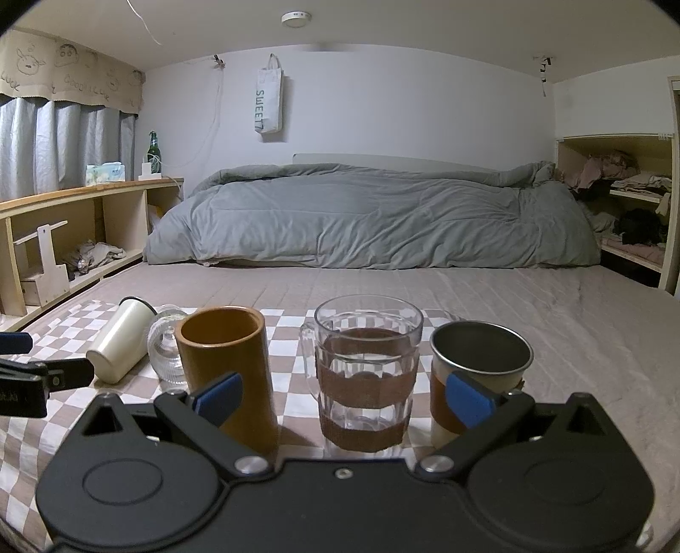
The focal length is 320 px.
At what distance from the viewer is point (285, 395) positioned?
327 mm

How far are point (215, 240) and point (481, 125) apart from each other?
4.292ft

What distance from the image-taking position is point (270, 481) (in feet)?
0.168

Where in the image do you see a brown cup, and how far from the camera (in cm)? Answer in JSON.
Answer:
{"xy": [249, 372], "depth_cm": 21.1}

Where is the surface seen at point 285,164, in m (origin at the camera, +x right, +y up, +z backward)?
(-0.285, 0.599, -1.349)

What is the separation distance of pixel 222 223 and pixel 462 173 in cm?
104.9

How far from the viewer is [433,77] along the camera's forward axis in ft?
3.938

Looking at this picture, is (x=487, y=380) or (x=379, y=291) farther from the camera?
(x=379, y=291)

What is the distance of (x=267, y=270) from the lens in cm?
103.3

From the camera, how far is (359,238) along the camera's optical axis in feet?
3.545

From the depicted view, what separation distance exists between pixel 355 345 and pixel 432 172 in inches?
52.25

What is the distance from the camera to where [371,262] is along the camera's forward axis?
108.0 cm

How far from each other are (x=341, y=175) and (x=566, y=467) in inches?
52.96

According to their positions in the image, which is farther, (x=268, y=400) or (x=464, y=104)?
(x=464, y=104)

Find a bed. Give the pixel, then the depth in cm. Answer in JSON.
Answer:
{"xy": [510, 306], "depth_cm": 75.3}

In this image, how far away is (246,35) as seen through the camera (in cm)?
98.4

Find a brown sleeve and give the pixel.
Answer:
(440, 405)

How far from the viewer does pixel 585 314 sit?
68.0 centimetres

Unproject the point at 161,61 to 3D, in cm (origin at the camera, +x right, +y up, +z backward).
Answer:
(-93.1, 117.0, -105.1)

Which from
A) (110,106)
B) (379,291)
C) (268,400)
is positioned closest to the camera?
(268,400)
